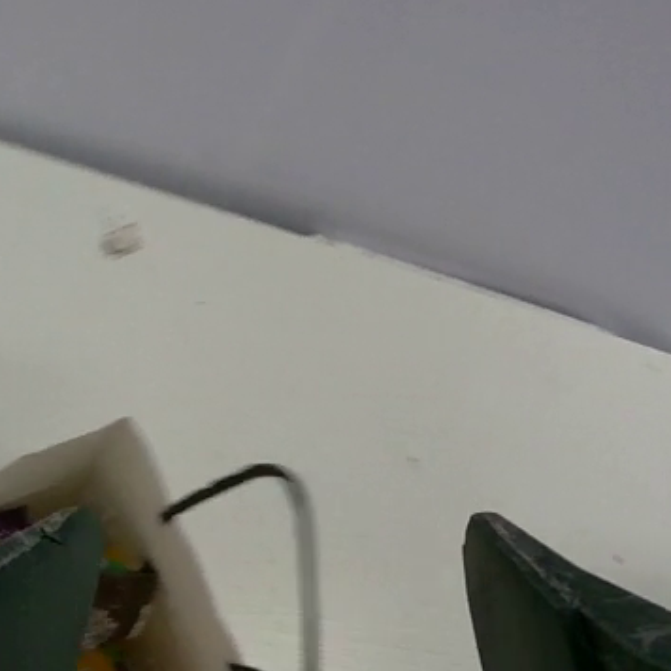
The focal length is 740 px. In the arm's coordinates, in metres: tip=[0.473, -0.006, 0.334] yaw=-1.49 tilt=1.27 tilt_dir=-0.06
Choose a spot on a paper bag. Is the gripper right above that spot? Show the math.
Paper bag: at (144, 517)
Going straight down, the gripper lands at: (122, 617)
Gap right in the image ≈ -0.001 m
Gap up in the image ≈ 0.032 m
Image right, in the arm's axes = (cos(yaw), sin(yaw)) = (cos(-1.49), sin(-1.49)) = (0.081, -0.997)
Image up, in the arm's axes = (-sin(yaw), cos(yaw)) = (0.997, 0.081)
Move = gap right × image right + gap up × image up = -0.001 × (0.081, -0.997) + 0.032 × (0.997, 0.081) = (0.032, 0.004) m
Target = tip + move = (0.473, -0.006) + (0.032, 0.004) = (0.505, -0.002) m
Length of the move = √(0.032² + 0.004²) = 0.032 m
Lined up (within 0.02 m)? 0.032 ≥ 0.02, so no
